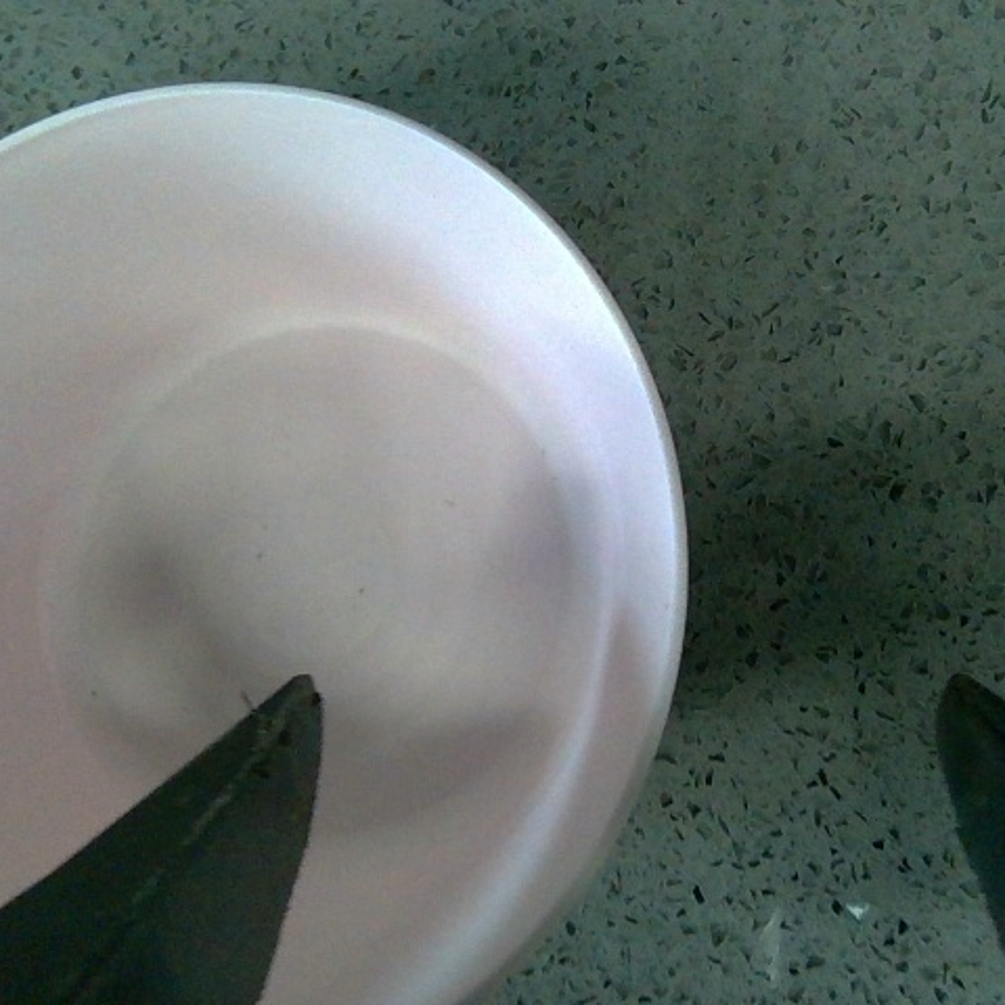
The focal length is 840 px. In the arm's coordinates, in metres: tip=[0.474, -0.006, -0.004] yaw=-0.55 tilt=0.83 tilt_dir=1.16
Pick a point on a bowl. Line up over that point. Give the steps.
Bowl: pixel (271, 398)
Spot straight below the gripper: (627, 699)
Offset right in the picture: about -0.062 m
Offset up in the picture: about 0.051 m
Picture right, in the arm's axes = (cos(yaw), sin(yaw)) = (cos(-0.55), sin(-0.55)) = (0.853, -0.523)
Picture up, in the arm's axes = (-sin(yaw), cos(yaw)) = (0.523, 0.853)
Move = offset right * picture right + offset up * picture up = -0.062 * (0.853, -0.523) + 0.051 * (0.523, 0.853) = (-0.026, 0.076) m
New position = tip + move = (0.474, -0.006) + (-0.026, 0.076) = (0.448, 0.070) m
Length of the move = sqrt((-0.026)^2 + 0.076^2) = 0.080 m
Already lined up (within 0.02 m)? 0.080 >= 0.02, so no
